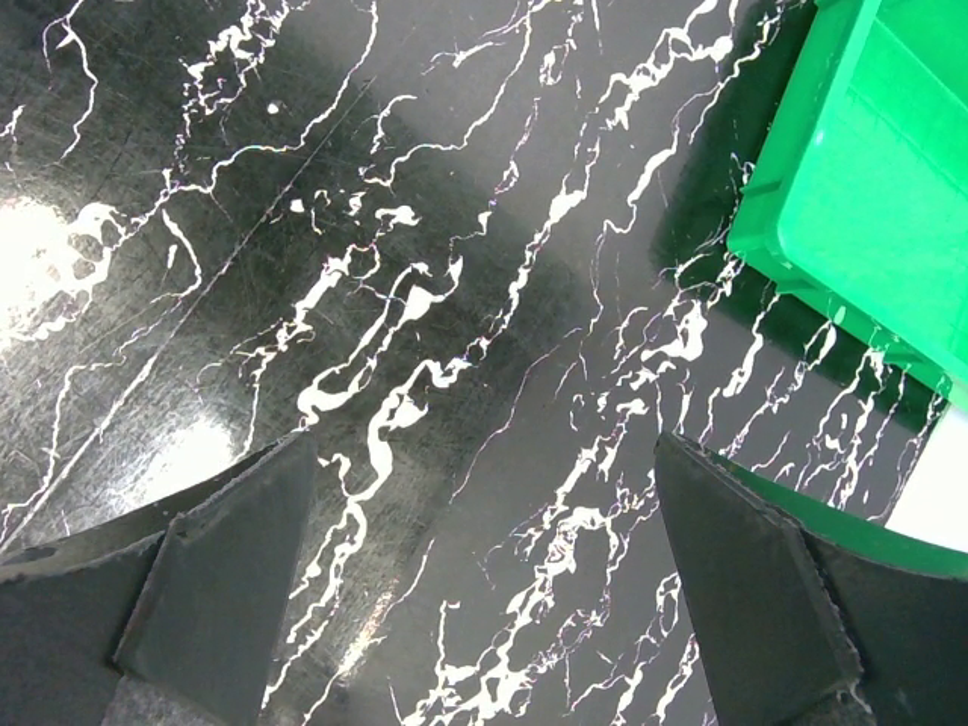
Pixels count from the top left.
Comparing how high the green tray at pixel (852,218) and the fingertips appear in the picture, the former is higher.
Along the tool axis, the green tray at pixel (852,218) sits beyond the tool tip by 29.3 cm.
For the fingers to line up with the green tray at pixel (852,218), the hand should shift 27.8 cm to the right.
